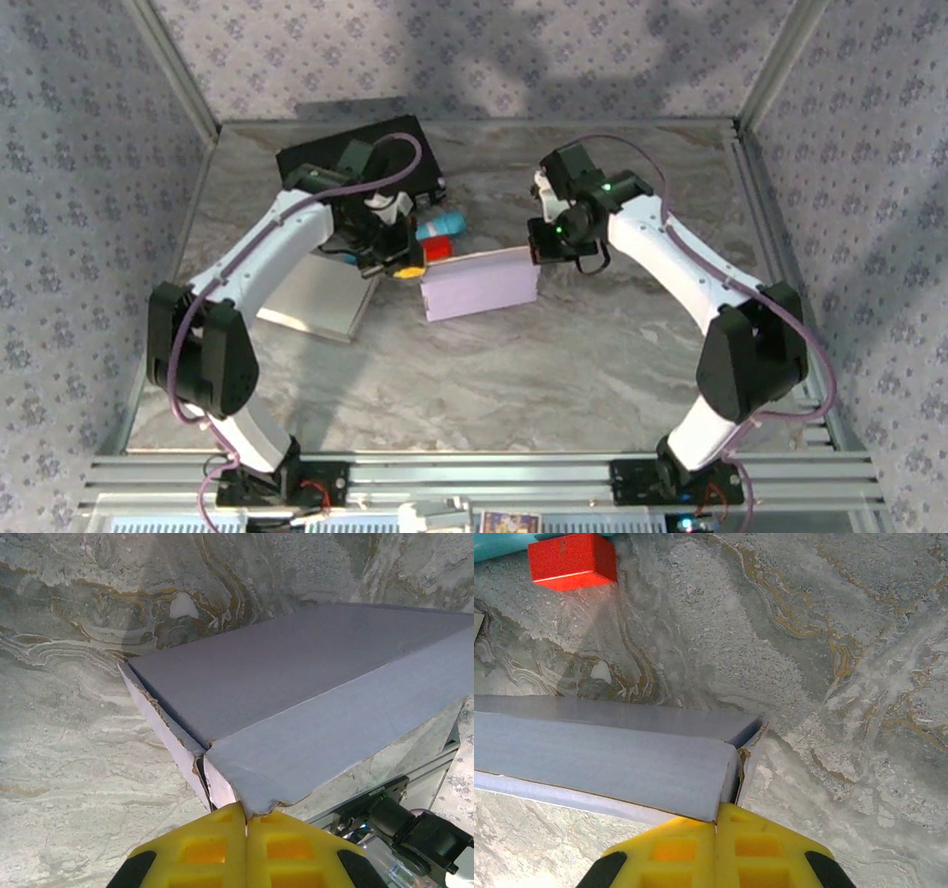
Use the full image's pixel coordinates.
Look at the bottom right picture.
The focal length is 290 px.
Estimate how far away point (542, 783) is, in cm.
9.2
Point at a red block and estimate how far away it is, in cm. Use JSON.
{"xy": [572, 561], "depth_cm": 21.7}
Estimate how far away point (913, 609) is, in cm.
19.1
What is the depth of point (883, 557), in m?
0.19
